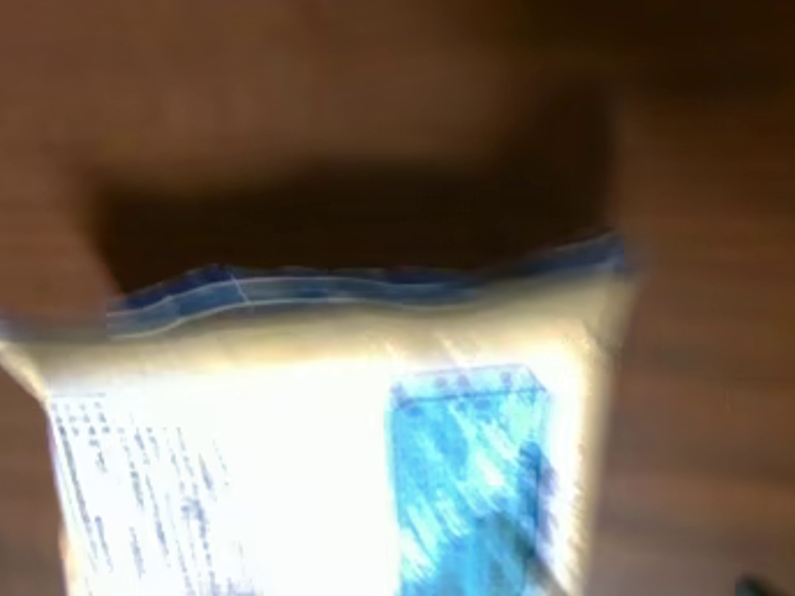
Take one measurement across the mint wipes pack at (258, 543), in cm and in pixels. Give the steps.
Actual size ~ 12.2 cm
Opposite edges: (66, 559), (593, 516)
Size in the image = sqrt((593 - 66)**2 + (559 - 516)**2) = 529 px
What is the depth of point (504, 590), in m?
0.165
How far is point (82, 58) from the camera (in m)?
0.180
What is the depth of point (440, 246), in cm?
18.4
